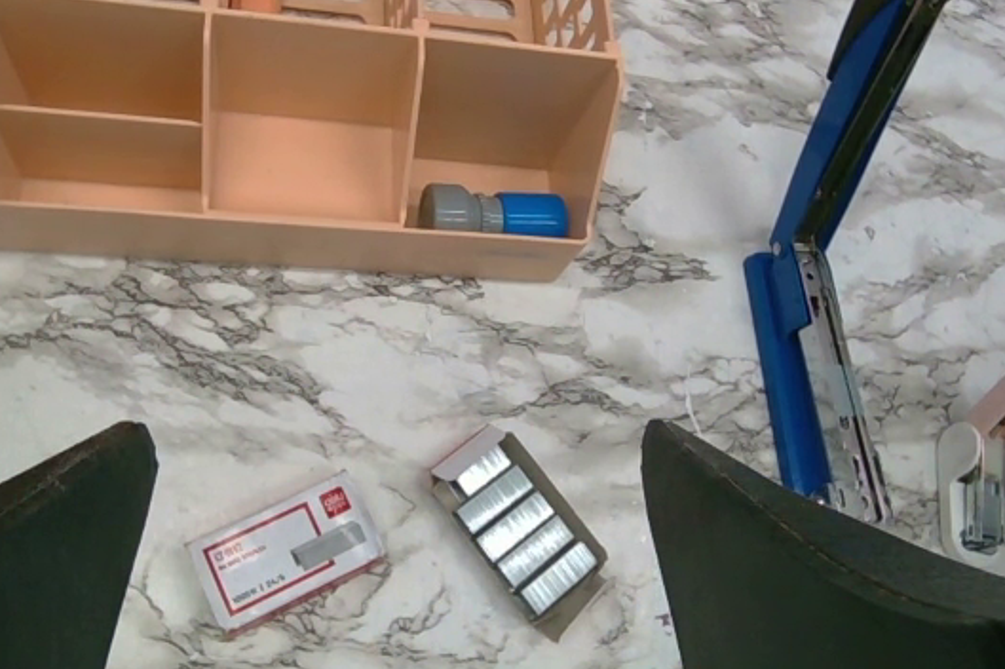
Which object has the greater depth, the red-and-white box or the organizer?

The organizer.

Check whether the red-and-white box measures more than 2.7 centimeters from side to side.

Yes.

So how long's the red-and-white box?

6.6 centimeters.

